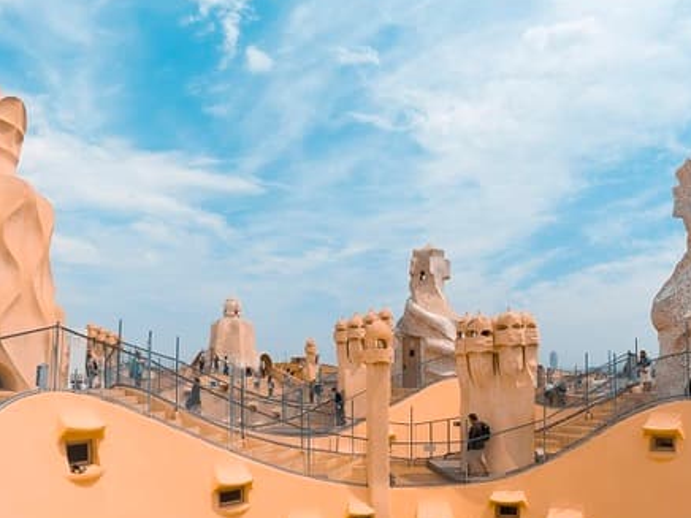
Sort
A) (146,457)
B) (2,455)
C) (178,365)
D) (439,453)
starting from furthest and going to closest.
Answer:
(439,453) → (178,365) → (146,457) → (2,455)

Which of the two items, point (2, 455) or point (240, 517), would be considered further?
point (240, 517)

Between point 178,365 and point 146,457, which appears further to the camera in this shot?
point 178,365

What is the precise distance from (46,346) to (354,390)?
31.5 ft

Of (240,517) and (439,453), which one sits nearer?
(240,517)

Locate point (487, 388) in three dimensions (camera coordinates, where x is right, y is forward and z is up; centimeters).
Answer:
(345, 1636, -317)

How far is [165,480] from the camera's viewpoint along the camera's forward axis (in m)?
13.0

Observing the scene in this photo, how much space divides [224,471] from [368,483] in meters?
3.33

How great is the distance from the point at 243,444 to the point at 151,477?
2.54 m

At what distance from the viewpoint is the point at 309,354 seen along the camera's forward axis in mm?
33093

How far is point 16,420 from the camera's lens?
1067 centimetres

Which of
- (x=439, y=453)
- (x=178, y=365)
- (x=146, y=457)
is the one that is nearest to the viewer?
(x=146, y=457)

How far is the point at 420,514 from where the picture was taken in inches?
580

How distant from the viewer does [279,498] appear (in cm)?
1420

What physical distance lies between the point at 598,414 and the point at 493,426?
11.0ft

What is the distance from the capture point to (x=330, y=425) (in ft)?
70.1

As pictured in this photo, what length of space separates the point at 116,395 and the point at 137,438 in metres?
1.13

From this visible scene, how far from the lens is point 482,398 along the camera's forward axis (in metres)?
16.4

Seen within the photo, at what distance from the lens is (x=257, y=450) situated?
1512cm

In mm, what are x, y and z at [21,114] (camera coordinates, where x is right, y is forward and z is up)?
(-7616, 18182, 3350)

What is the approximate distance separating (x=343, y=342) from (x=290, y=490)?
818cm

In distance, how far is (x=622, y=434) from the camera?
14.3m

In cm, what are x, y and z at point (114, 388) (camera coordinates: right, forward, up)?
(-458, 1462, -268)
